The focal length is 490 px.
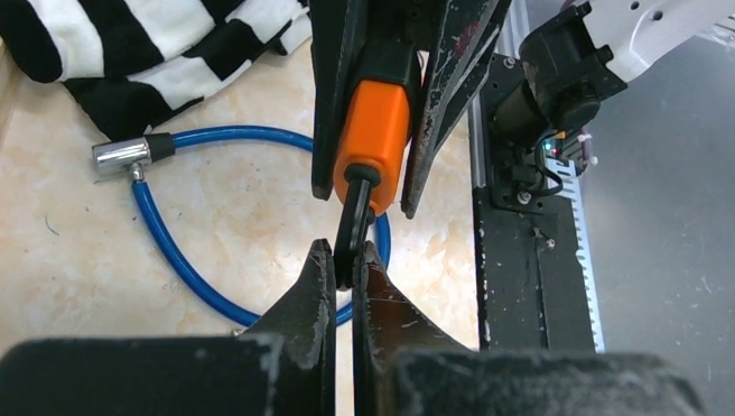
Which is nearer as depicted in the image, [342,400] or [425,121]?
[342,400]

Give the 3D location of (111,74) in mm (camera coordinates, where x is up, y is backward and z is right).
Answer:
(112, -393, -216)

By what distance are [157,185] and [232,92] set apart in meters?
0.115

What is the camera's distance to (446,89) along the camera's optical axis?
14.9cm

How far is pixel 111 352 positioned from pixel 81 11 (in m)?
0.441

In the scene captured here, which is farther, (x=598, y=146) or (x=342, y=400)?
(x=598, y=146)

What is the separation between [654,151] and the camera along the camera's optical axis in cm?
61.5

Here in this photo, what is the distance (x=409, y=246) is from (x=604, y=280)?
21.7cm

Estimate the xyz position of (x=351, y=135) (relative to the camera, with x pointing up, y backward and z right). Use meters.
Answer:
(0.021, -0.142, -0.005)

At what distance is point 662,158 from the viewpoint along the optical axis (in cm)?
61.6

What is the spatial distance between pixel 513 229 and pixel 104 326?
1.231 ft

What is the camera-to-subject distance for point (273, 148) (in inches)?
17.30

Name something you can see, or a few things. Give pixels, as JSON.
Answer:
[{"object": "blue cable", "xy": [177, 262]}]

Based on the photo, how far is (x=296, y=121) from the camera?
1.503 ft

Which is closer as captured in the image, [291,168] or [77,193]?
[77,193]

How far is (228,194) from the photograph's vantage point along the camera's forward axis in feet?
1.341

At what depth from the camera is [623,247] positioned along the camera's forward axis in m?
0.537

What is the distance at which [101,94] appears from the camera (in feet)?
1.246
